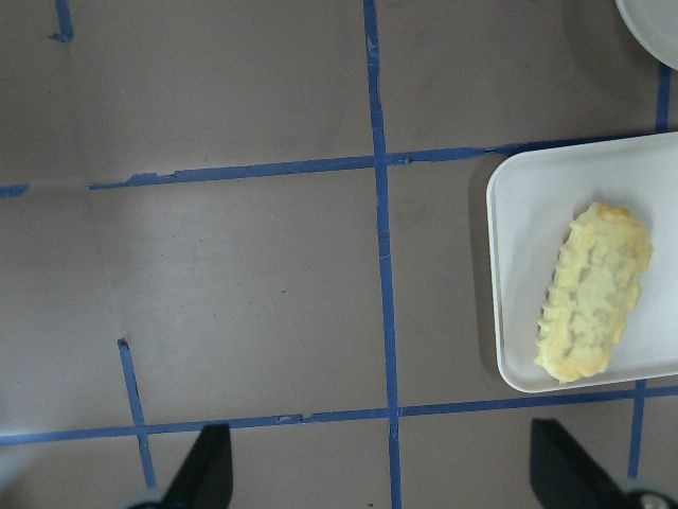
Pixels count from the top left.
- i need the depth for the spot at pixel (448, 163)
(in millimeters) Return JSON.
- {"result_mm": 416}
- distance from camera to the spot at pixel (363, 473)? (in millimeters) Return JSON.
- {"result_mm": 487}
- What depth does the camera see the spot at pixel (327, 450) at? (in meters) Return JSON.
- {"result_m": 0.48}
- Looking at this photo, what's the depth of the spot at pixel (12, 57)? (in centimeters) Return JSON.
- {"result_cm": 39}
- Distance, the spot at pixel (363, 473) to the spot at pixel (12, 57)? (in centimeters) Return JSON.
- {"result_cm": 48}
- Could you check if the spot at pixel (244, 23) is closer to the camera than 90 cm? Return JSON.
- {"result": true}
